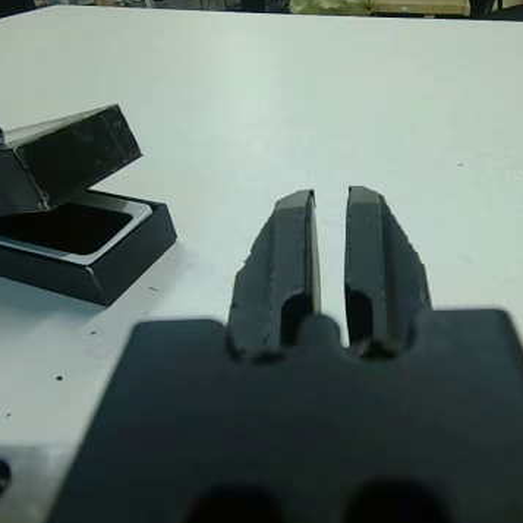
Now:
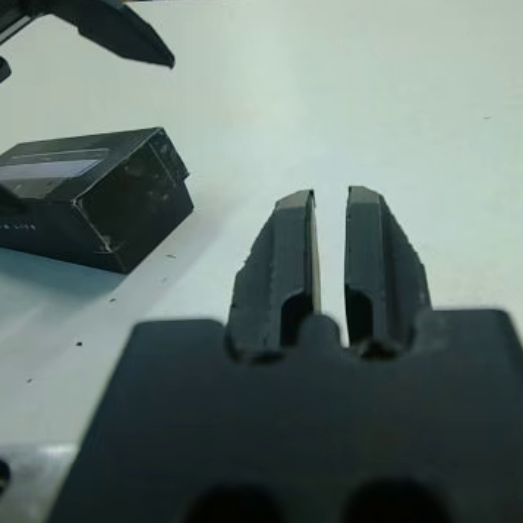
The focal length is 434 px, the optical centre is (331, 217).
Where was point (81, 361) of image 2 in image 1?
[63, 393]
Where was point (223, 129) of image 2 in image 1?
[208, 155]
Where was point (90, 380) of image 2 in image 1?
[70, 418]
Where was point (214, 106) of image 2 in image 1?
[199, 129]
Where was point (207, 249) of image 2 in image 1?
[191, 283]
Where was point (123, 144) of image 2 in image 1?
moved
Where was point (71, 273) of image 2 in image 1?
[49, 301]
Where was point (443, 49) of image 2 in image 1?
[424, 88]
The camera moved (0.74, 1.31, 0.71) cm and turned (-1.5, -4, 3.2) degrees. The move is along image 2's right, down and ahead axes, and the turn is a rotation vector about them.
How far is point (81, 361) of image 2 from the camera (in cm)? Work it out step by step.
In image 1: (63, 393)
Lens distortion: small
Corrected for the turn = (63, 393) rotated by (1.5, 4, -3.2) degrees = (115, 387)
Shift in x = 115 − 81 = 34 px
Pixels from centre = 115 − 331 = -216 px
Depth = (focal length × move right − pixels from centre × move ahead) / shift = (434 × 0.74 − (-216) × 0.71) / 34 = (321.16 − (-153.36)) / 34 = 474.52 / 34 = 14.0 cm
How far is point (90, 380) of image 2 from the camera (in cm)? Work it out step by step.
In image 1: (70, 418)
Lens distortion: small
Corrected for the turn = (70, 418) rotated by (1.5, 4, -3.2) degrees = (123, 410)
Shift in x = 123 − 90 = 33 px
Pixels from centre = 123 − 331 = -208 px
Depth = (focal length × move right − pixels from centre × move ahead) / shift = (434 × 0.74 − (-208) × 0.71) / 33 = (321.16 − (-147.68)) / 33 = 468.84 / 33 = 14.2 cm
